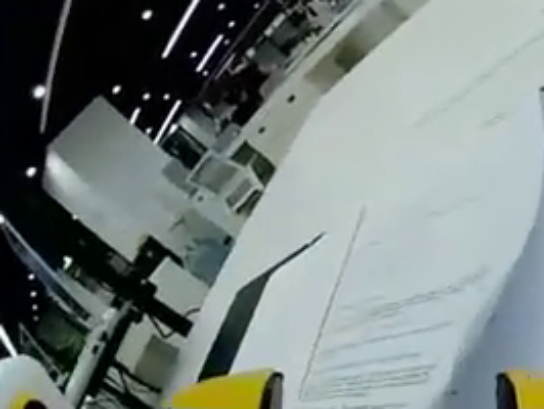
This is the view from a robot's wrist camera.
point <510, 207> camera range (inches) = 8
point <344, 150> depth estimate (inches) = 24
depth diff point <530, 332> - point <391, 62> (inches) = -23
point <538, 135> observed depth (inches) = 8
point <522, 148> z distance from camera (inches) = 9
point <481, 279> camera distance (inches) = 7
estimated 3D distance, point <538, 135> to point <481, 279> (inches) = 4
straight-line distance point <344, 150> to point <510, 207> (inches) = 16
